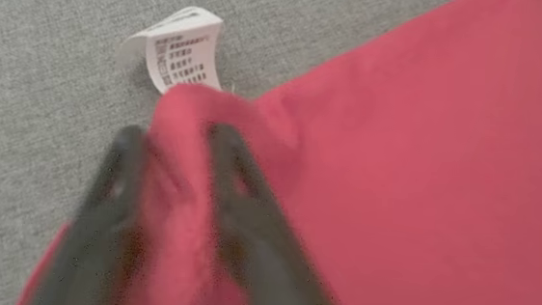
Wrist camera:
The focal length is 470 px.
What's the distance to the label located at (182, 53) from the camera position? (in mm) A rough figure will do. Don't use digits.
One hundred twenty-eight millimetres.

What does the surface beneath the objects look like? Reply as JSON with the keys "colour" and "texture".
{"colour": "grey", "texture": "woven fabric-like"}

Roughly how far is the label located at (182, 53) from the red garment located at (475, 163) in the actual scene? (in mm) A rough figure will do. Don't use digits.
Eighty-five millimetres.

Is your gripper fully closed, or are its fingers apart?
Fingers apart, partly open

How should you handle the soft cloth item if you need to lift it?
Pinch a raised fold of the cloth between your fingers and lift it slowly so it doesn't slip.

From where this photo was taken, how far away is the point at (30, 57)? (in mm) A rough figure will do. Don't use digits.
One hundred forty-four millimetres.

